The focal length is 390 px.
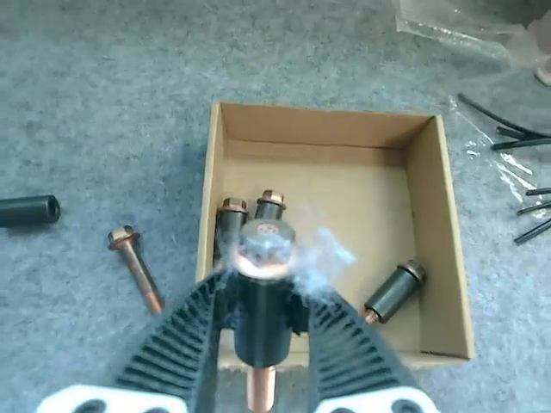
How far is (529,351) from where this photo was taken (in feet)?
0.877

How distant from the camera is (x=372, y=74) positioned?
32.8 cm

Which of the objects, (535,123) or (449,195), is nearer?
(449,195)

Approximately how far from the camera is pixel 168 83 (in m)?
0.303

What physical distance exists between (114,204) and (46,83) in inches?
4.41

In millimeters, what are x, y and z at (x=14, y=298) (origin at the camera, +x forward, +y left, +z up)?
(241, 169, -57)

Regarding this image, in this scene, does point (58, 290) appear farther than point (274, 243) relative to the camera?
Yes

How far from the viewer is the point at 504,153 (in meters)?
0.316

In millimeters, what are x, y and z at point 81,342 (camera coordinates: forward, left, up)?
(237, 125, -83)

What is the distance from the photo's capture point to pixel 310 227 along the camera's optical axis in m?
0.276

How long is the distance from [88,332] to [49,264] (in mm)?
51

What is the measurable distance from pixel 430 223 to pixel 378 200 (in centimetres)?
4.3

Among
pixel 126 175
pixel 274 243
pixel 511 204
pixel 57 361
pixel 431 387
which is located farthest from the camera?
pixel 511 204

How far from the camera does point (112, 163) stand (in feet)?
0.908

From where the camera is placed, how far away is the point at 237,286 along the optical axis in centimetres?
11.1

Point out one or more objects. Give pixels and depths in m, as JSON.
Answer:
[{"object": "bare sleeve", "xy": [27, 211], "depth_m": 0.245}, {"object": "cardboard box", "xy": [322, 128], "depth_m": 0.274}, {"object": "loose bolt", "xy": [137, 268], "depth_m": 0.246}]

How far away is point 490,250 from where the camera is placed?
0.288 meters

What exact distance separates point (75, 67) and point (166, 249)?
0.531ft
